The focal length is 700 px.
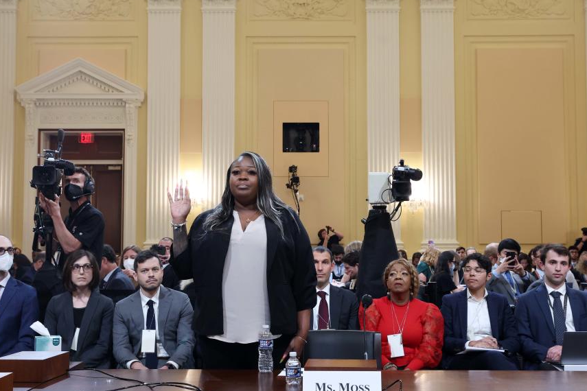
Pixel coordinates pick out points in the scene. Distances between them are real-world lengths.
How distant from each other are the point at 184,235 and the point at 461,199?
1065 cm

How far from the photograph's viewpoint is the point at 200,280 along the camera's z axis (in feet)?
10.8

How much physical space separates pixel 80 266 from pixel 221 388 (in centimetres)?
248

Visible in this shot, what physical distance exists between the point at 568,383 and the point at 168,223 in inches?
425

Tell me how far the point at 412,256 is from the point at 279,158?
3174 mm

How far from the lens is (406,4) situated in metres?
13.5

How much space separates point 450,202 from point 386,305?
8.51m

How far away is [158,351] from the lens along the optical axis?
195 inches

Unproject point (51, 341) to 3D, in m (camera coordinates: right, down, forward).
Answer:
(-1.43, 0.87, 4.11)

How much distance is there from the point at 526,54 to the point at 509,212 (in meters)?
3.06

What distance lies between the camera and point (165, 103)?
13.3m

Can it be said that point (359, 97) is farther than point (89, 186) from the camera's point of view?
Yes

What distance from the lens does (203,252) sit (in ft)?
10.9

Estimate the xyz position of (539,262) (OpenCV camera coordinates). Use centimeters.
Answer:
(242, 66, 685)

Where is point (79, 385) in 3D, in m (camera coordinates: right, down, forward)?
(-0.91, 0.81, 2.94)

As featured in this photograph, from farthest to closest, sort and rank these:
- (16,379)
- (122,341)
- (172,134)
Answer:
1. (172,134)
2. (122,341)
3. (16,379)

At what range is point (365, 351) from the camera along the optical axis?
390 centimetres

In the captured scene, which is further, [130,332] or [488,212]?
[488,212]

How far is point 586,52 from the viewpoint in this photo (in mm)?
13386

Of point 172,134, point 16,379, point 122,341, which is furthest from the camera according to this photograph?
point 172,134

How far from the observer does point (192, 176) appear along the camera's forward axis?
13284 millimetres

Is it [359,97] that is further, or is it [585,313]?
[359,97]

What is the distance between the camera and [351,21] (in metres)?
13.5
